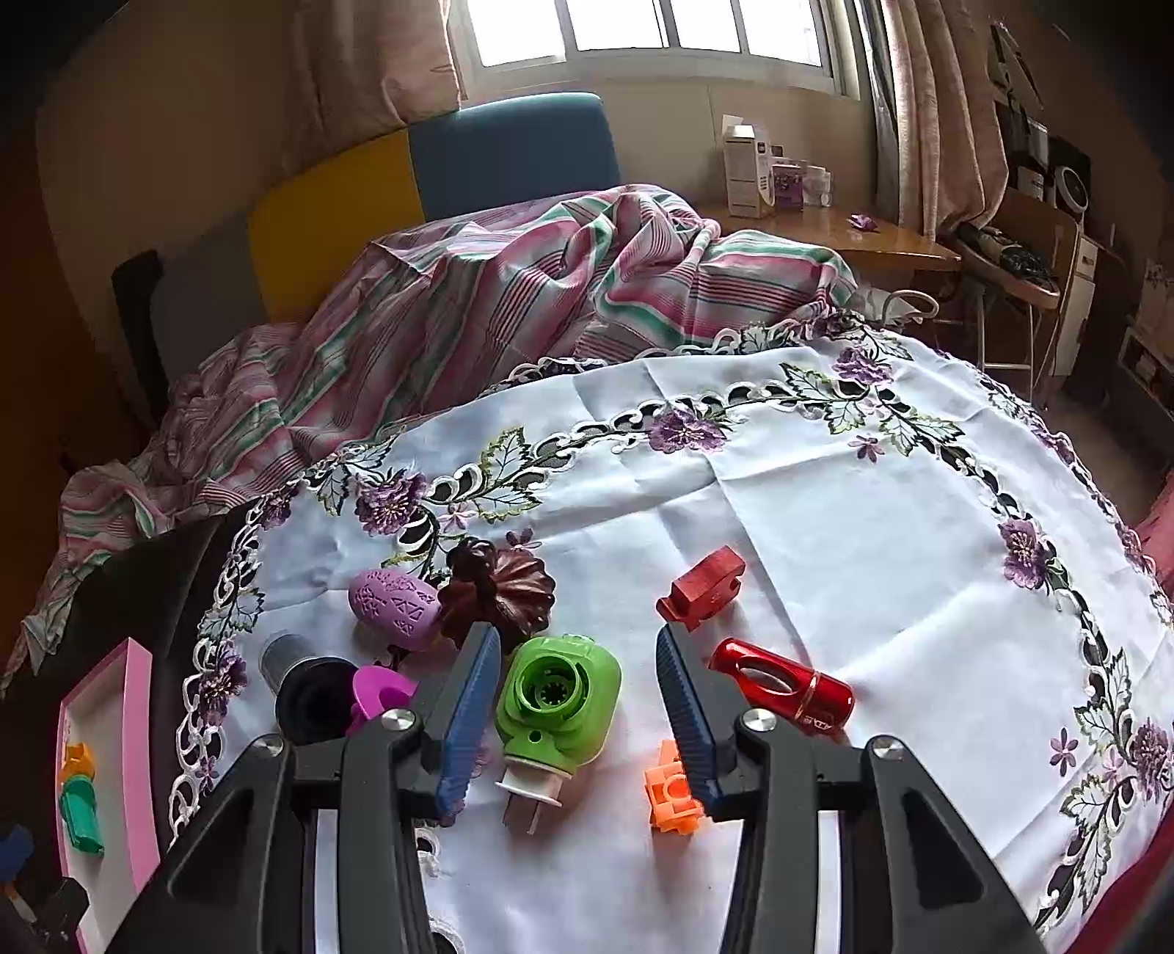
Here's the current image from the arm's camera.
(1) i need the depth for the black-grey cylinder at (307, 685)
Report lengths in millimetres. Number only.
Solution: 189
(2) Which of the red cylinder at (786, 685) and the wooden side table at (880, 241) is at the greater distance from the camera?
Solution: wooden side table
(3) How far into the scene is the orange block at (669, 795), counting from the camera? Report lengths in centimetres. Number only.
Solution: 12.7
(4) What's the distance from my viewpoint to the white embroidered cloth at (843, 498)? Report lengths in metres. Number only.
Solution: 0.268
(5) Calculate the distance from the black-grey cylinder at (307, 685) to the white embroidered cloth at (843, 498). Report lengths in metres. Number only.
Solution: 0.343
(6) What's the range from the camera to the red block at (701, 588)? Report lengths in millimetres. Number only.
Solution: 215
